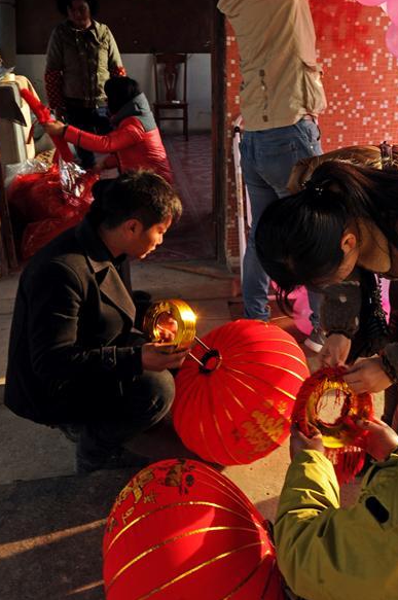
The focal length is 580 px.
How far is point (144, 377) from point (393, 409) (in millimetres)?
1154

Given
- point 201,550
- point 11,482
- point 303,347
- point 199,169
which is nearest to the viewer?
point 201,550

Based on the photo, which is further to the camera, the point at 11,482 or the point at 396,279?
the point at 11,482

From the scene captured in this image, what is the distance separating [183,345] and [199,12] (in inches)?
303

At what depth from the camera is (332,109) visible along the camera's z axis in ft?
14.0

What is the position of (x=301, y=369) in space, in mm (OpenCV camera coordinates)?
(438, 294, 2448)

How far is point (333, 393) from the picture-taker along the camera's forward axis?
2.02 metres

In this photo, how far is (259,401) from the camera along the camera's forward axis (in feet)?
7.62

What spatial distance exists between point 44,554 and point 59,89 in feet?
14.8

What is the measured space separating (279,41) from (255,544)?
255cm

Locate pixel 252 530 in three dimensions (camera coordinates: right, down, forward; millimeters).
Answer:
(161, 676, 1748)

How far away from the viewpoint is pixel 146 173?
229 cm

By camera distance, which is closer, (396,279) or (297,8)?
(396,279)

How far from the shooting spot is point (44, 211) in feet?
16.4

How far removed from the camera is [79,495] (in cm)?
254

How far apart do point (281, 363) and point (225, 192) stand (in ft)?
7.70

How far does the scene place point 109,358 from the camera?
223cm

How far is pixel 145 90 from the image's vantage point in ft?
33.4

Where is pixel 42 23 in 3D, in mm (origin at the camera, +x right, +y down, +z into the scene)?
(-2419, -4290, 8853)

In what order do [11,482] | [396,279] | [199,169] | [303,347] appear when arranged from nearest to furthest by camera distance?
1. [396,279]
2. [11,482]
3. [303,347]
4. [199,169]

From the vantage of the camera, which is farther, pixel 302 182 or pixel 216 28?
pixel 216 28

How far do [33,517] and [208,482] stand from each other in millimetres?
998

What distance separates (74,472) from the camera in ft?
9.59
